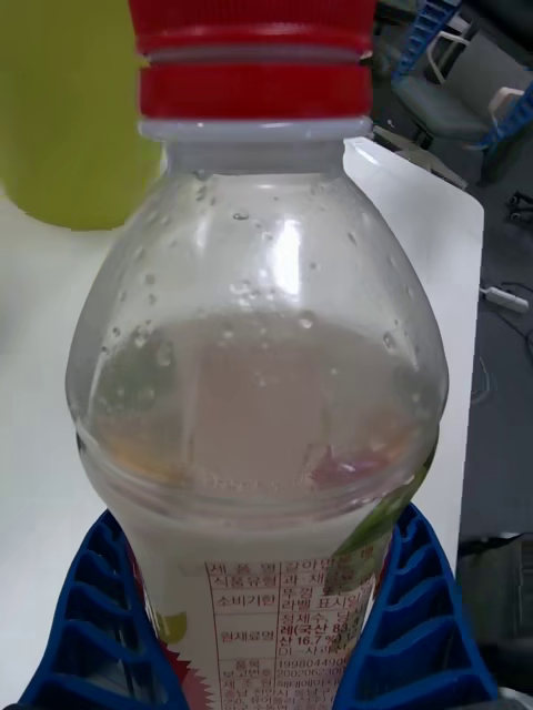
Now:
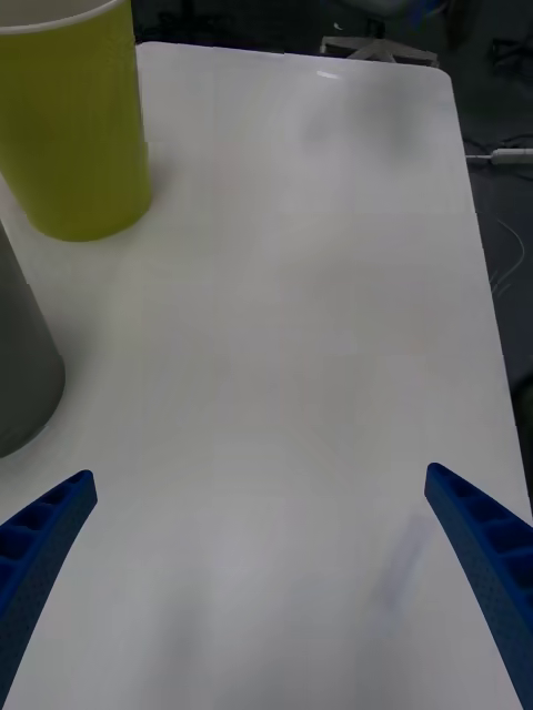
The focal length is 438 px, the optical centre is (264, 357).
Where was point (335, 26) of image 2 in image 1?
[389, 122]
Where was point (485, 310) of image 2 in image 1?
[456, 468]
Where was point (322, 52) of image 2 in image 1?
[372, 138]
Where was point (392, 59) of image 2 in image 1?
[430, 171]
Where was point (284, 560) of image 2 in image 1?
out of view
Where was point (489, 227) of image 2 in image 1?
hidden
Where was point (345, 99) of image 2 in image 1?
[384, 190]
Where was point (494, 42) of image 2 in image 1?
[517, 195]
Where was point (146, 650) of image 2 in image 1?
out of view
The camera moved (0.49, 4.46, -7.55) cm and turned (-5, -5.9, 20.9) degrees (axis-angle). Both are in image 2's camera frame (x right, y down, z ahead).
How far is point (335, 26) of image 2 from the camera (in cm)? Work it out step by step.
Same point in image 1: (389, 122)
Lens distortion: small
With the camera's turn undone = (389, 122) rotated by (5, 5.9, -20.9) degrees = (338, 23)
Shift in x = 338 - 335 = 3 px, too small to triangulate
Depth by eye ≈ 277.0 cm
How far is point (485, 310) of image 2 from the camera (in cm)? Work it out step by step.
Same point in image 1: (456, 468)
Lens distortion: small
With the camera's turn undone = (456, 468) rotated by (5, 5.9, -20.9) degrees = (531, 347)
Shift in x = 531 - 485 = 46 px
Pixels from centre = 531 - 264 = 267 px
Depth = (focal length × move right - pixels from centre × move ahead) / shift = (438 × 0.49 - 267 × (-7.55)) / 46 = (214.62 - (-2015.85)) / 46 = 2230.47 / 46 = 48.5 cm
